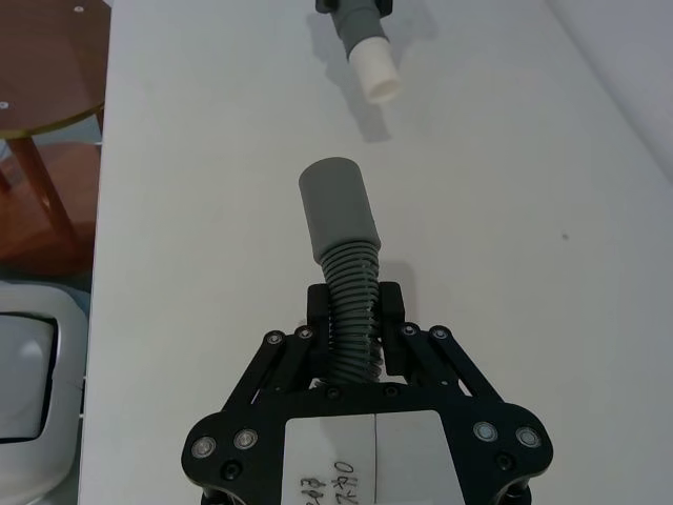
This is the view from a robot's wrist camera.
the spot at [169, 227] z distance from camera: 0.256 meters
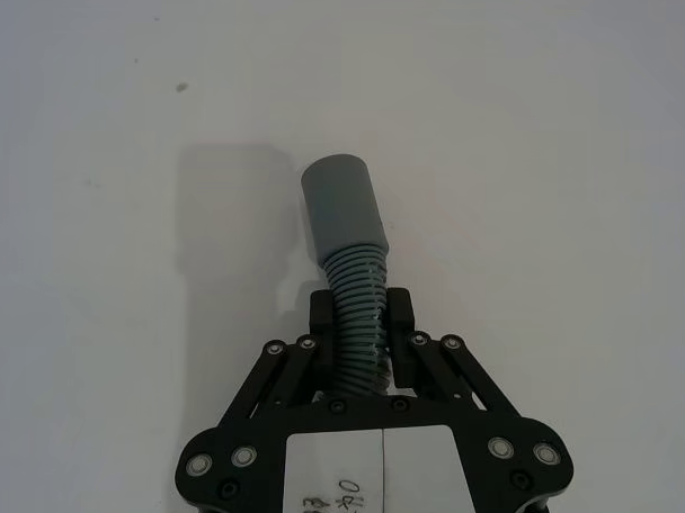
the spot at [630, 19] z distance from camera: 0.226 meters
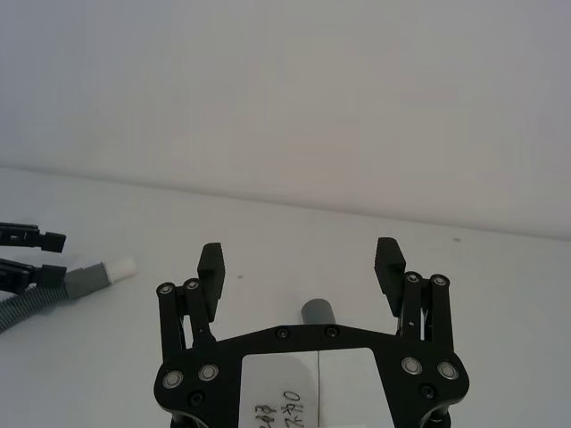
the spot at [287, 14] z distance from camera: 0.385 meters
